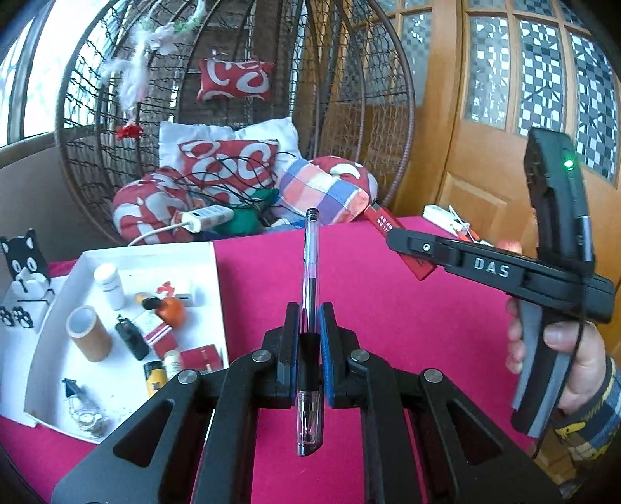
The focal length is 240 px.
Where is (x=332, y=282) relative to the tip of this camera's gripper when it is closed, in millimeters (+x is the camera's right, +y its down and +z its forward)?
(41, 11, 258)

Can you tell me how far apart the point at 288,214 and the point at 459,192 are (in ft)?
1.82

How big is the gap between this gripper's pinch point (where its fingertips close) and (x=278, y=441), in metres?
0.15

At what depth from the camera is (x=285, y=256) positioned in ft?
1.43

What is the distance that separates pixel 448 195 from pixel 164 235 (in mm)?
816

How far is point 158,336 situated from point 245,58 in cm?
104.2

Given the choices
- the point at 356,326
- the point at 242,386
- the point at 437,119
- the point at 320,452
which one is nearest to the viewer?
the point at 242,386

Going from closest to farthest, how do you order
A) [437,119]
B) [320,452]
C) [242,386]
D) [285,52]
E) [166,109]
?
[242,386]
[320,452]
[437,119]
[166,109]
[285,52]

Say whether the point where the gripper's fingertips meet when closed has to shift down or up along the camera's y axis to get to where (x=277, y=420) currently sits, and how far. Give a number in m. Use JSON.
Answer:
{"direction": "down", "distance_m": 0.126}

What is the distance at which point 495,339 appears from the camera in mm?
291

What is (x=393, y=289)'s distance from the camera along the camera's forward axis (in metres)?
0.39

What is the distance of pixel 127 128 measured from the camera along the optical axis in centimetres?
42.3

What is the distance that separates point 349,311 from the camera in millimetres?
334

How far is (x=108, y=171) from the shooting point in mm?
461

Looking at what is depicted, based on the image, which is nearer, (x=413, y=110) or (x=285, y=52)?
(x=413, y=110)

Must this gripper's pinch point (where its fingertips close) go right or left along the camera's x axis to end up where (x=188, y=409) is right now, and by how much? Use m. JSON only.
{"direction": "left", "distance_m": 0.032}

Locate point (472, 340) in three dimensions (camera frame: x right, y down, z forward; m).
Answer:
(0.262, 0.137, 0.293)

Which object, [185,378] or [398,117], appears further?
[398,117]

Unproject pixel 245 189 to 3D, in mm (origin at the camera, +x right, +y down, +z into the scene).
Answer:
(-213, -225, 796)

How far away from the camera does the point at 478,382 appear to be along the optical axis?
22.8 cm

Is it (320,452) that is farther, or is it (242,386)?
(320,452)

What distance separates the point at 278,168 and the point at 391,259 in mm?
588

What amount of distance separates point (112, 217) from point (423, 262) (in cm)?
56.2

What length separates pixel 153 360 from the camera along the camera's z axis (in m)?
0.21

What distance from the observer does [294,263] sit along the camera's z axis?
16.51 inches

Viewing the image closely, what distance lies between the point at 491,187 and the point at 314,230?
2.276ft

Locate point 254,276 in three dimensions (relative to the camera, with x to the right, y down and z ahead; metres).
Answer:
(-0.085, 0.036, 0.375)
